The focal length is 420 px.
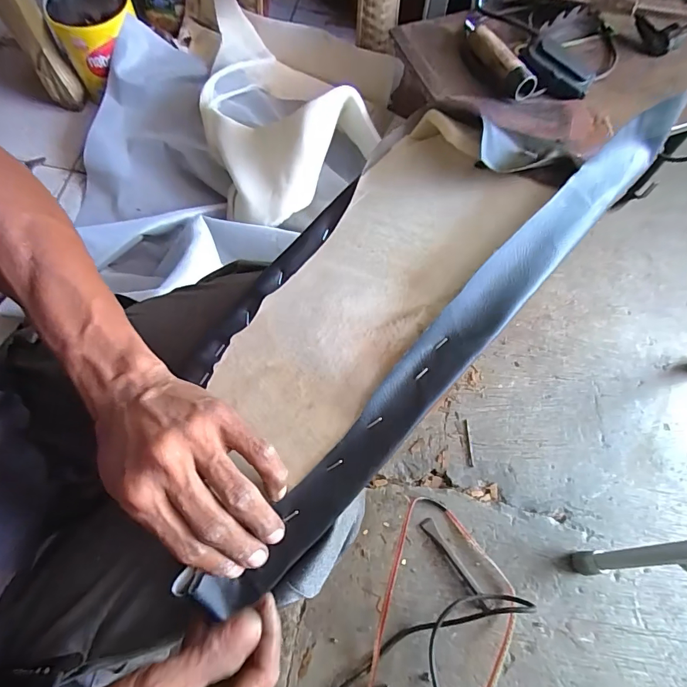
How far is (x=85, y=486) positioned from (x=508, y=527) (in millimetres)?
560

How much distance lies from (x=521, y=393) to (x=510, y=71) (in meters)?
0.480

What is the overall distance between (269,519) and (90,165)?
2.587ft

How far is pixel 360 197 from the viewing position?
0.342 meters

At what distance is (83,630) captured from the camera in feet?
0.988

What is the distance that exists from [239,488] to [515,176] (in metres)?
0.298

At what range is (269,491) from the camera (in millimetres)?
265

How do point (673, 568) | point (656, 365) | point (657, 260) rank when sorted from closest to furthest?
point (673, 568) → point (656, 365) → point (657, 260)

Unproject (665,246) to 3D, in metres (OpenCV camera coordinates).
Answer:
(0.615, -0.184, 0.841)

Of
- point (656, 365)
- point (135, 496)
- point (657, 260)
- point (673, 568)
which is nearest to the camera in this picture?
point (135, 496)

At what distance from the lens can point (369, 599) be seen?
57.4 centimetres

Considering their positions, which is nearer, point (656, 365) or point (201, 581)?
point (201, 581)

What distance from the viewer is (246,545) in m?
0.255

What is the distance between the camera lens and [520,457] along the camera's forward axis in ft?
2.190

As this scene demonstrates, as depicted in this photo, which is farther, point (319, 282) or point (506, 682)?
point (506, 682)

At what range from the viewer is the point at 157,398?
0.869 ft

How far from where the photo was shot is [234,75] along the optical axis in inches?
30.64

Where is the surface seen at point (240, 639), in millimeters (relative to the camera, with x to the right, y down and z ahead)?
(-62, 177, 243)

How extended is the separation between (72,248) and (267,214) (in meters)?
0.418

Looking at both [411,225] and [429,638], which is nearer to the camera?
[411,225]

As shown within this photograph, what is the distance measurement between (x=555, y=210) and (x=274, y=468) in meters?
0.257

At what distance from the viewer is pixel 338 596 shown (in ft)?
1.890

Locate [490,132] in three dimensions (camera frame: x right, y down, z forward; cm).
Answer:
(10.6, -15.1, 31.7)
